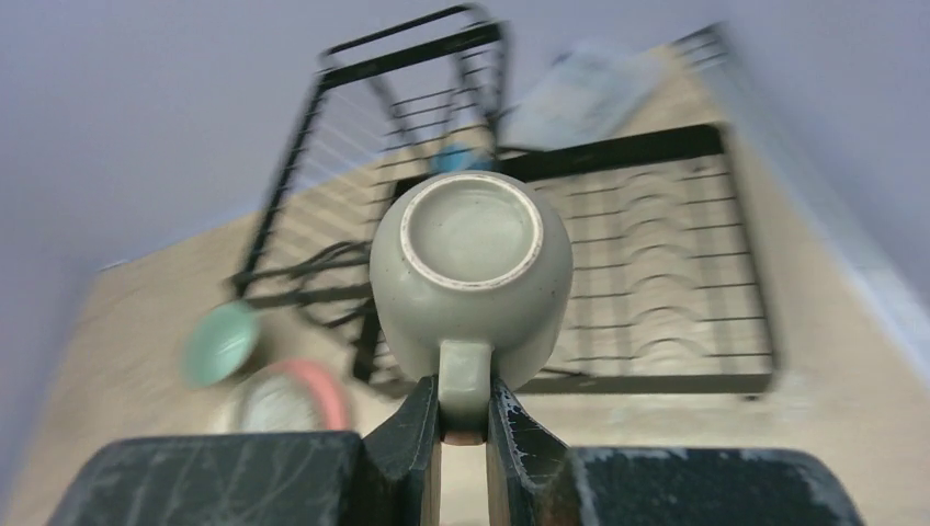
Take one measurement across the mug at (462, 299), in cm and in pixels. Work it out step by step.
True size ≈ 6.4 cm
Endpoints: (391, 351), (564, 227)
Apparent size = √((564 − 391)² + (351 − 227)²) = 213 px
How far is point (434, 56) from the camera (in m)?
0.452
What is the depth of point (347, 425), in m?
0.539
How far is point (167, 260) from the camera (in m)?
0.838
